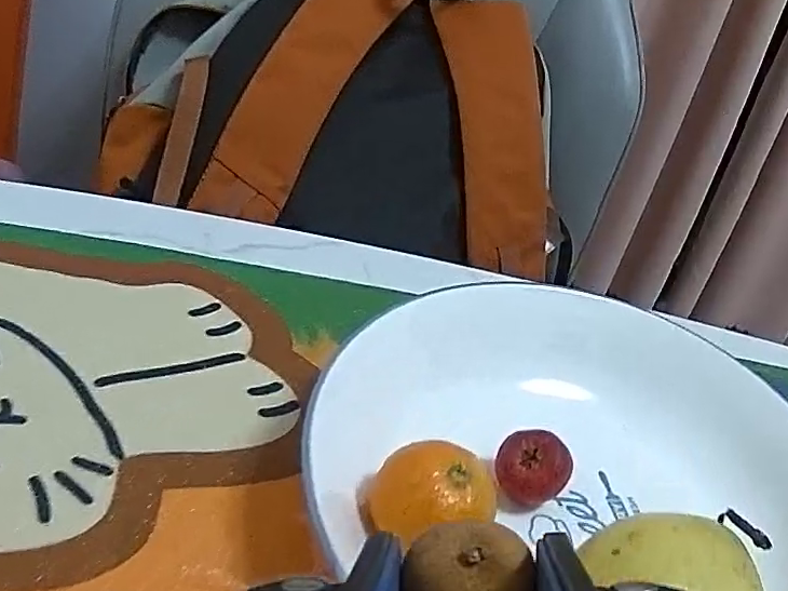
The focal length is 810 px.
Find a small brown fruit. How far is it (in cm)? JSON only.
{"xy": [465, 574], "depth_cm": 13.3}
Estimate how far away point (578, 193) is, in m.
0.666
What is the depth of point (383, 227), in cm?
56.6
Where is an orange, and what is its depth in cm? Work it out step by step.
Location: (429, 481)
Edge pixels: (363, 508), (487, 470)
Apparent size = sqrt((487 - 363)**2 + (508 - 470)**2) = 130 px
Real size ~ 3.9 cm
Depth = focal length * real size / apparent size = 810 * 3.9 / 130 = 24.3 cm
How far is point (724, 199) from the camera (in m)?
1.562
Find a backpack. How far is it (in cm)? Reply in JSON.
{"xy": [327, 101], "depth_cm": 57.0}
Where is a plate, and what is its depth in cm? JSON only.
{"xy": [663, 422], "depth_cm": 32.3}
